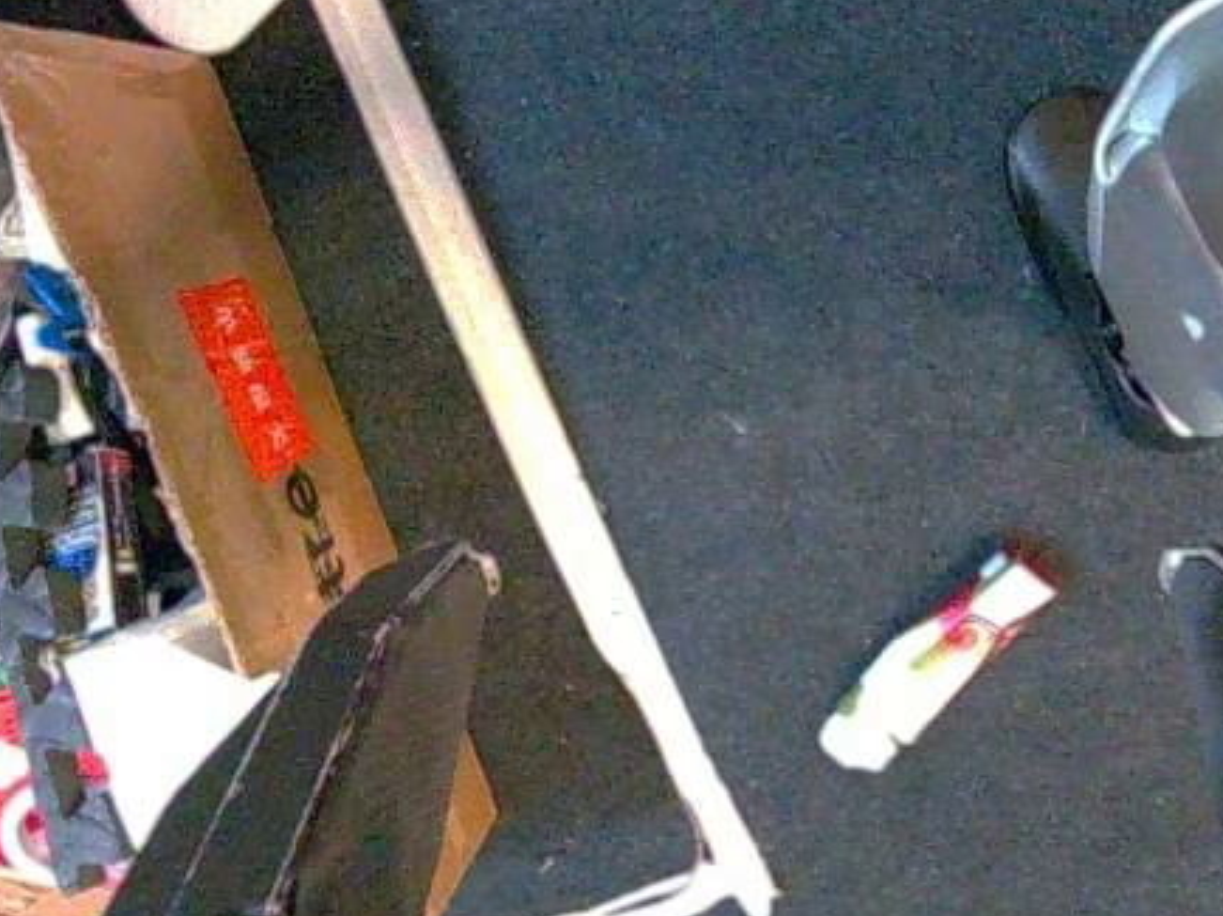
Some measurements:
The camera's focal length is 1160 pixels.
### After spinning the image a half circle, would the small bottle at [931, 660] lie left or right of centre?
left

### Which way does the small bottle at [931, 660] travel if it's shoved outward, away from the photo's middle, left or right?
right

